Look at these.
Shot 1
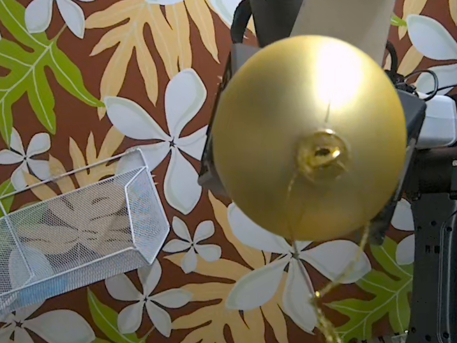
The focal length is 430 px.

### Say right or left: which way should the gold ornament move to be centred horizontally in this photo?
left

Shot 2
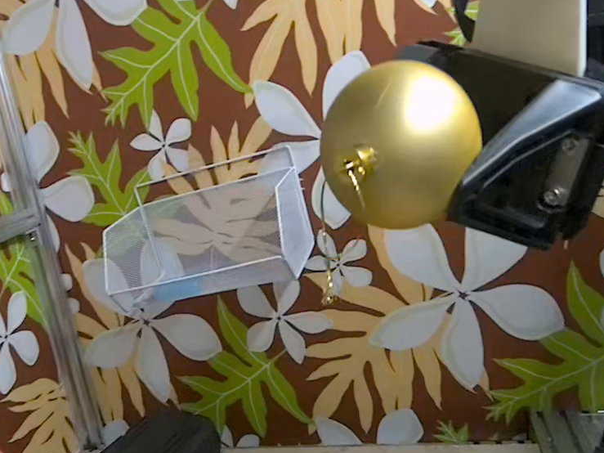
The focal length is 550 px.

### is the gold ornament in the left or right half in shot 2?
right

